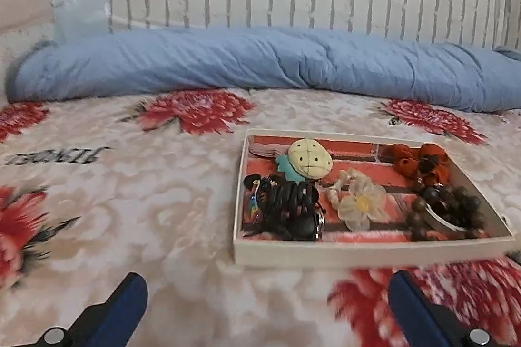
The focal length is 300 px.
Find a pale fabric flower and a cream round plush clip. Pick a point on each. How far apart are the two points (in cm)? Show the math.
Pale fabric flower: at (362, 206), depth: about 32.1 cm
Cream round plush clip: at (309, 159), depth: about 37.0 cm
Difference across the image: about 7.9 cm
Depth difference = 37.0 - 32.1 = 4.9 cm
Total distance = sqrt(difference across the image^2 + depth difference^2) = sqrt(7.9^2 + 4.9^2) = 9.3 cm
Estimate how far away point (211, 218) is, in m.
0.316
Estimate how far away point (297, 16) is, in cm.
99.5
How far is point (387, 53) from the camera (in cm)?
74.5
